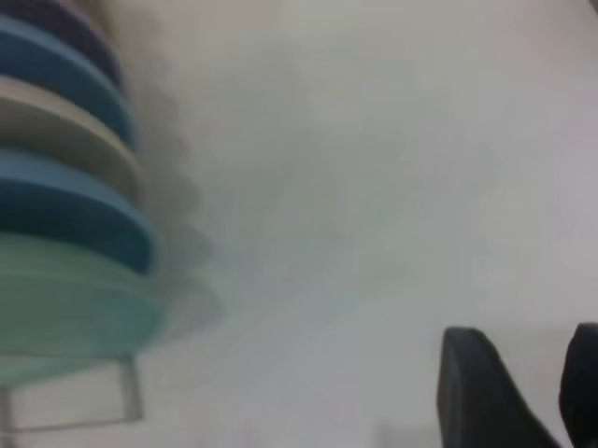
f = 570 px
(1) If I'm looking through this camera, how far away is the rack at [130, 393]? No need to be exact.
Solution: The depth is 36 cm.
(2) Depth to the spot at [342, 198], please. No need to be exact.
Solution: Around 38 cm.
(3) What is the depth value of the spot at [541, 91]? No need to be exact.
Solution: 39 cm, roughly.
